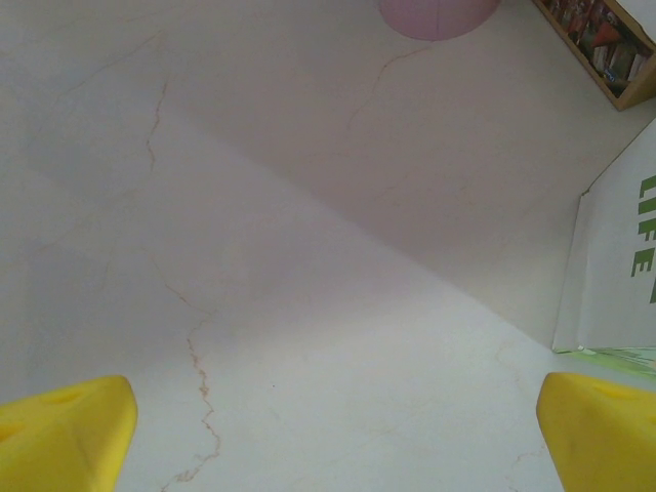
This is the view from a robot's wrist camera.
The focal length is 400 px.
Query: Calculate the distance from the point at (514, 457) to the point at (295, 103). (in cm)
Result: Best guess: 30.5 centimeters.
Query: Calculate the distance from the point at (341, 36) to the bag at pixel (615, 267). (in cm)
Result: Best guess: 28.6 centimeters.
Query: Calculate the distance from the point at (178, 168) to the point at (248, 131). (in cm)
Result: Best guess: 6.9 centimeters.
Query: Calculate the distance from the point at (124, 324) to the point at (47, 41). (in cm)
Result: Best guess: 34.5 centimeters.
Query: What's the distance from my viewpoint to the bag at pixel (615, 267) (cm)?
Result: 18.6 centimeters, roughly.
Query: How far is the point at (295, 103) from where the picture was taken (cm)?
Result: Depth: 34.6 centimeters.
